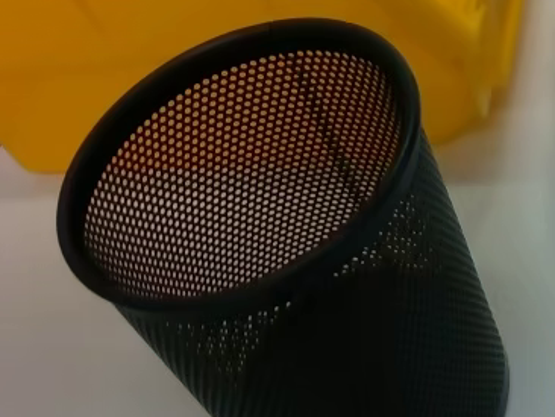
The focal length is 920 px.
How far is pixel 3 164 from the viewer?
418 mm

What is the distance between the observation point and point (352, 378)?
0.196 metres

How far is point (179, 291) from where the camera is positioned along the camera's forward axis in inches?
9.54

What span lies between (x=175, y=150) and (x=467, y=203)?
112mm

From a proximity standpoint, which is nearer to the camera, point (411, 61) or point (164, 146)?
point (164, 146)

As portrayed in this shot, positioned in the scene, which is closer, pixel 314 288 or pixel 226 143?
pixel 314 288

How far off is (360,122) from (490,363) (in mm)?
72

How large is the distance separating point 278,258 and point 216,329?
0.087 m

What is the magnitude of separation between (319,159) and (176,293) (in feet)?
0.168

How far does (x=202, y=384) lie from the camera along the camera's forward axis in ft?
0.651

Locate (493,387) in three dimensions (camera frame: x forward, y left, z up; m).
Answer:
(0.239, -0.057, -0.047)

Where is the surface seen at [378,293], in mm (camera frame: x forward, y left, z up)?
(184, -20, -17)

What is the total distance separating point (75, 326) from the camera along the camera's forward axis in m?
0.335

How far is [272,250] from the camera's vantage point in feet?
0.852

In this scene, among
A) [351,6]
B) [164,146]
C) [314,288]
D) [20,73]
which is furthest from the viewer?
[20,73]

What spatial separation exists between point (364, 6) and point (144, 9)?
7.2cm

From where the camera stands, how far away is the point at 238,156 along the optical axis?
243 millimetres

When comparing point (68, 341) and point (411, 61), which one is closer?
point (411, 61)

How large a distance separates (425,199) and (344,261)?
0.087ft

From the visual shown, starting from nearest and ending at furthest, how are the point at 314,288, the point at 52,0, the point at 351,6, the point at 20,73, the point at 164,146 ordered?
the point at 314,288 → the point at 164,146 → the point at 351,6 → the point at 52,0 → the point at 20,73

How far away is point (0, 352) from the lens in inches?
13.40

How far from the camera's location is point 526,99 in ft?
1.059

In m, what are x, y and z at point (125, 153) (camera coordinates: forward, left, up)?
(0.225, 0.036, 0.013)
